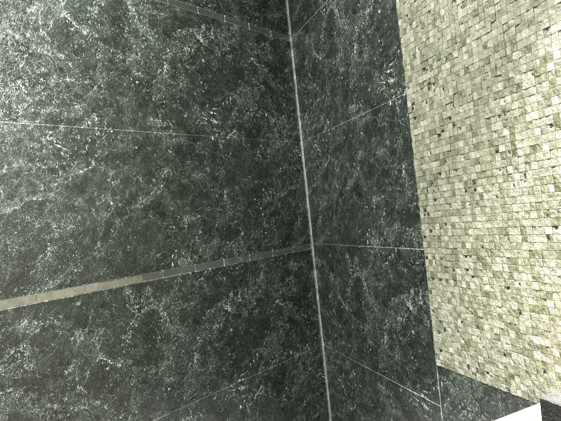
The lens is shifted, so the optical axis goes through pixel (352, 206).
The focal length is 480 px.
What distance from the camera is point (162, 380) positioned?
184cm

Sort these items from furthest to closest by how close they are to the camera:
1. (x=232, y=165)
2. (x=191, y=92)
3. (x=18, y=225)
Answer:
1. (x=232, y=165)
2. (x=191, y=92)
3. (x=18, y=225)

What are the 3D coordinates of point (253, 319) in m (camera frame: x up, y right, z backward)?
(-0.52, -0.46, -2.23)

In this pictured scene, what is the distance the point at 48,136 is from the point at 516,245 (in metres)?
1.52

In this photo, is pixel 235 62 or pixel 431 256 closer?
pixel 431 256

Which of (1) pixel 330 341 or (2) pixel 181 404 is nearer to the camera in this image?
(2) pixel 181 404

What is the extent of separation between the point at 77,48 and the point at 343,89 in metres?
1.02

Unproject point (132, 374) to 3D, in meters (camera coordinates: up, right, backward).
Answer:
(-0.61, -0.80, -1.75)

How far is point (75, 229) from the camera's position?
1.64 meters

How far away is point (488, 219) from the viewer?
4.48 ft

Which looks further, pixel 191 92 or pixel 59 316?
pixel 191 92

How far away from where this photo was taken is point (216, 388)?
2.03 meters

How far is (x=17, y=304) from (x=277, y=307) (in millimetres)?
1116

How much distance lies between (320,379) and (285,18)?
6.39 feet

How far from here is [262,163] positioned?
2.35 m

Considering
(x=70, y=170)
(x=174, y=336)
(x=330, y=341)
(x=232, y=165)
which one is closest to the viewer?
(x=70, y=170)

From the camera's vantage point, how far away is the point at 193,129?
2.05m

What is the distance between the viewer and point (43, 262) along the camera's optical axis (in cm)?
155

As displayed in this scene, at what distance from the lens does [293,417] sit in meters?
2.38

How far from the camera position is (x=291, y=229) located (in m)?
2.48

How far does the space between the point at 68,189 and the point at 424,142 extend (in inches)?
48.0

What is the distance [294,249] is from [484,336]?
1277 millimetres

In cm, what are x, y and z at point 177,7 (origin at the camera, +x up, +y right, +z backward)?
(85, -74, -204)
